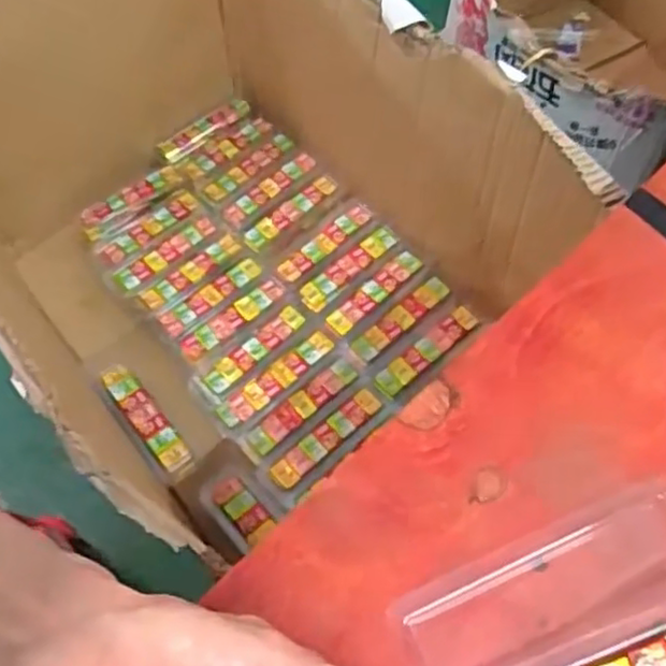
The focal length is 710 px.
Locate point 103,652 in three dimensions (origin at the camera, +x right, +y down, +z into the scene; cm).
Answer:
(-7.5, 10.4, 24.0)

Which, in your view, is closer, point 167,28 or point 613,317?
point 613,317

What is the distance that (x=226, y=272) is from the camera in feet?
2.53

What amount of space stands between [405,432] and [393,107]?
0.44 metres

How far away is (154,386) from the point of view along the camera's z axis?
2.446 feet

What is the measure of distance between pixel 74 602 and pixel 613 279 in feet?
0.94

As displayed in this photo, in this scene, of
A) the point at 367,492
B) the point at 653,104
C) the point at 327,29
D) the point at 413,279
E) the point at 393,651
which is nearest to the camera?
the point at 393,651

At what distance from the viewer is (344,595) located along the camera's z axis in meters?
0.30

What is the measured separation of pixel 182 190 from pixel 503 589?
0.63 meters

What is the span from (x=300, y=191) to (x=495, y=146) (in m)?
0.29

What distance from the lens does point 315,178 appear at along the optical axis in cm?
82.0

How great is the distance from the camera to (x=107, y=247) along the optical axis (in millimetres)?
773

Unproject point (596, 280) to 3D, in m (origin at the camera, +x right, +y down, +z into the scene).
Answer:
(0.133, -0.027, 0.365)

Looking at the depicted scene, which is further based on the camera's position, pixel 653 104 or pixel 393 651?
pixel 653 104

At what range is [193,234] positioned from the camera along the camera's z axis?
78.9 cm

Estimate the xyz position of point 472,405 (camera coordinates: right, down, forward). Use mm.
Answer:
(66, 34, 343)

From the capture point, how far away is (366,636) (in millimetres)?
297

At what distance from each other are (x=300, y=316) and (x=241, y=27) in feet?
1.07

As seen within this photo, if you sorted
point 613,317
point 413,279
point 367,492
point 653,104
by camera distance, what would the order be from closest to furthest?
point 367,492, point 613,317, point 413,279, point 653,104

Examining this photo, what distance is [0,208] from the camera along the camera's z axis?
77.5 centimetres

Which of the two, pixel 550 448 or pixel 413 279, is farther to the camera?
pixel 413 279

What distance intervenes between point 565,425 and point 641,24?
1.36 meters

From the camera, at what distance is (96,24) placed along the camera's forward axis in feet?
2.24
